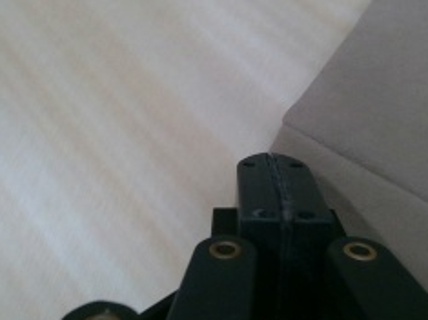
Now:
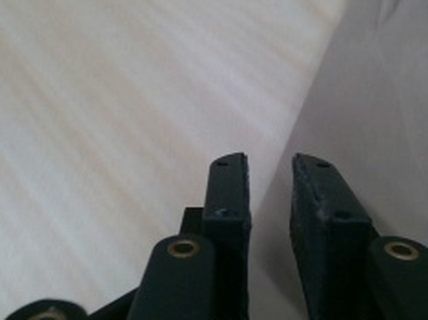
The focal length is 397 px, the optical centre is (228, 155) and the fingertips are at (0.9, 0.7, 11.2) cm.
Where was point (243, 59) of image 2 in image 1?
[259, 12]
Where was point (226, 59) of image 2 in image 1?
[239, 12]
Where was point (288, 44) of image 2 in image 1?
out of view
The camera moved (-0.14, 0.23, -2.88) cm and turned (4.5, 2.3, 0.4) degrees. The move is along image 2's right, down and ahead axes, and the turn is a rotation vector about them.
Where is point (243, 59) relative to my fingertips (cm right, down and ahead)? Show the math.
Match in image 1: (259, 12)
Lens distortion: small
Without the rotation = (259, 12) rotated by (-4.5, -2.3, -0.4) degrees = (242, 46)
Shift in y = 46 − 59 = -13 px
Pixels from centre = 46 − 155 = -109 px
Depth = (focal length × move down − pixels from centre × move ahead) ÷ shift = (397 × 0.23 − (-109) × (-2.88)) ÷ (-13) = (91.31 − 313.92) ÷ (-13) = -222.61 ÷ (-13) = 17.1 cm
Right of the camera = (x − centre x) × depth ÷ focal length = (243 − 228) × 17.1 ÷ 397 = 0.6 cm
Down from the camera = (y − centre y) × depth ÷ focal length = (59 − 155) × 17.1 ÷ 397 = -4.1 cm
Offset = (right, down, depth) − fingertips = (0.6, -4.1, 17.1) − (0.9, 0.7, 11.2) = (-0.3, -4.8, 5.9) cm
Would the fingertips close on that exact spot? no
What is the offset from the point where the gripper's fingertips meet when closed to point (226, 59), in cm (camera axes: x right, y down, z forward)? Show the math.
Match in image 1: (239, 12)
Lens distortion: small
Without the rotation = (239, 12) rotated by (-4.5, -2.3, -0.4) degrees = (222, 46)
Shift in y = 46 − 59 = -13 px
Pixels from centre = 46 − 155 = -109 px
Depth = (focal length × move down − pixels from centre × move ahead) ÷ shift = (397 × 0.23 − (-109) × (-2.88)) ÷ (-13) = (91.31 − 313.92) ÷ (-13) = -222.61 ÷ (-13) = 17.1 cm
Right of the camera = (x − centre x) × depth ÷ focal length = (226 − 228) × 17.1 ÷ 397 = -0.1 cm
Down from the camera = (y − centre y) × depth ÷ focal length = (59 − 155) × 17.1 ÷ 397 = -4.1 cm
Offset = (right, down, depth) − fingertips = (-0.1, -4.1, 17.1) − (0.9, 0.7, 11.2) = (-1.0, -4.8, 5.9) cm
Would the fingertips close on that exact spot? no
